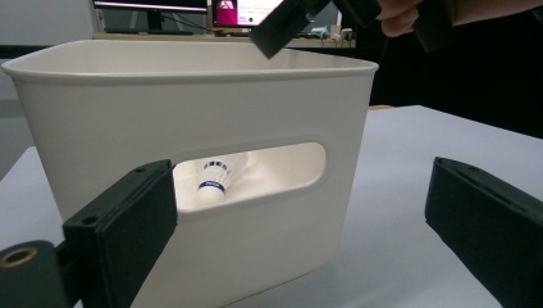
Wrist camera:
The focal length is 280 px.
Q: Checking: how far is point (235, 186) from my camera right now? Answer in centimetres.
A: Roughly 30.7 cm.
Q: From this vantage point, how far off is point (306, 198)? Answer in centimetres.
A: Roughly 16.5 cm.
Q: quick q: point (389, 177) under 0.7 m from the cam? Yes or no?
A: Yes.
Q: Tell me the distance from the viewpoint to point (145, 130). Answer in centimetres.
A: Roughly 10.9 cm.
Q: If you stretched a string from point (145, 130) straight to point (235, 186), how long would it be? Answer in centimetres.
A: Roughly 20.4 cm.
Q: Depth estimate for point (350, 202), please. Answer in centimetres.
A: Roughly 29.8 cm.
